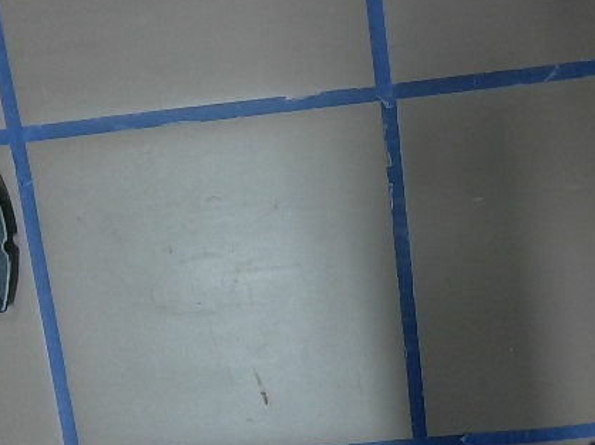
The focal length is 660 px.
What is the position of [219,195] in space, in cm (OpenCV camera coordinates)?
(-5.0, -1.8, 43.2)

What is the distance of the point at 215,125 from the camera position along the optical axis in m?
0.425

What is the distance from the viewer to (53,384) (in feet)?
1.516

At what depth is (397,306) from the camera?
0.435m

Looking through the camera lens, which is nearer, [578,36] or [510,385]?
[578,36]

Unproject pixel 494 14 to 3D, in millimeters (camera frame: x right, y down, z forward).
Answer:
(121, -128, 401)

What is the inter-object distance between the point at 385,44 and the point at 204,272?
0.616 ft

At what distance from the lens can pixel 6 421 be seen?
0.470m

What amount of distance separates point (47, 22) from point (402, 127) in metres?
0.233

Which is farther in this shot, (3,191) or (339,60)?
(3,191)

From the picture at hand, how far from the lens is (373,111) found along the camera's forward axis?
416mm

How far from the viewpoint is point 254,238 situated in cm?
43.5

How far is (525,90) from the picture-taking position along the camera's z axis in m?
0.406

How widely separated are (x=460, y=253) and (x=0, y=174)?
0.999ft

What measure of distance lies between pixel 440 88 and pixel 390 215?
8.6 centimetres

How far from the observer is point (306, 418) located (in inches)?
17.82

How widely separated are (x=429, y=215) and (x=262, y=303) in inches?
4.90

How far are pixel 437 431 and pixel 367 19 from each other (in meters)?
0.277

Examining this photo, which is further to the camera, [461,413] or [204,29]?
[461,413]

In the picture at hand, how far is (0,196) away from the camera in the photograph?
44.0 cm

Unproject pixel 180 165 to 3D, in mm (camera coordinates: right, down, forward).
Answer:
(-76, -37, 431)
